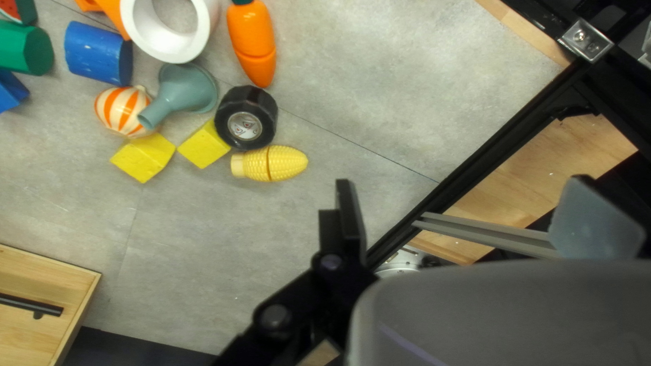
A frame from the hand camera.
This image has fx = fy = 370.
Input: Tell me how long the toy corn is, end to end.
Output: 3.1 inches
Input: The toy corn: how wide?
Output: 1.4 inches
Input: Which of the toy corn and the carrot is at the front, depth-wise?
Output: the carrot
Input: How far does the black wheel lie from the point of view of this shot?
Output: 13.0 inches
